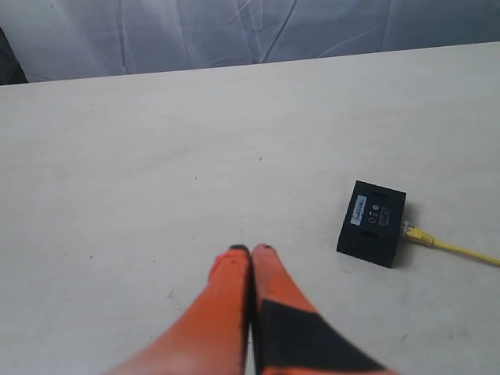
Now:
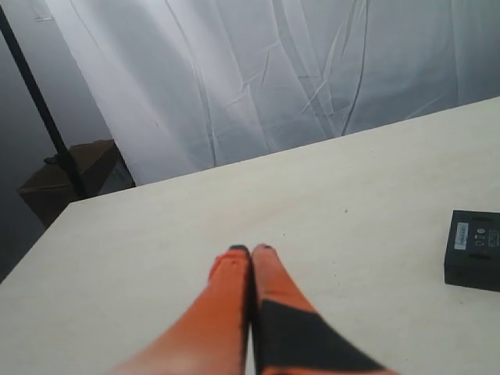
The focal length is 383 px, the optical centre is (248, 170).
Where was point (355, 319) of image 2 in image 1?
hidden
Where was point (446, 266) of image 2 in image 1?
[340, 238]
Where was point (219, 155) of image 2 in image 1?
[129, 54]
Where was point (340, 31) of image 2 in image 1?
out of view
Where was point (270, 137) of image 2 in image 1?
[191, 44]
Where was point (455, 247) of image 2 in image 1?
[351, 221]
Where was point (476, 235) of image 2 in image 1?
[371, 211]
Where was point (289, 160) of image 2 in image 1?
[209, 83]
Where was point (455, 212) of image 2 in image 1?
[357, 182]
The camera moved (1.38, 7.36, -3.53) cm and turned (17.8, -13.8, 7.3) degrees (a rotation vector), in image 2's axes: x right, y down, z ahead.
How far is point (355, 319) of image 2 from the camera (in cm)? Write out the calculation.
In image 1: hidden, so can't triangulate
Estimated depth ≈ 34.6 cm
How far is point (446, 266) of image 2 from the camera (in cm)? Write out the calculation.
In image 1: (340, 238)
Lens distortion: small
Corrected for the turn = (340, 238) rotated by (-17.8, 13.8, -7.3) degrees = (483, 365)
Parallax in y = 365 − 266 = 99 px
Pixels from centre = 365 − 170 = 195 px
Depth = (focal length × move down − pixels from centre × move ahead) ÷ parallax = (383 × 7.36 − 195 × (-3.53)) ÷ 99 = (2818.88 − (-688.35)) ÷ 99 = 3507.23 ÷ 99 = 35.4 cm
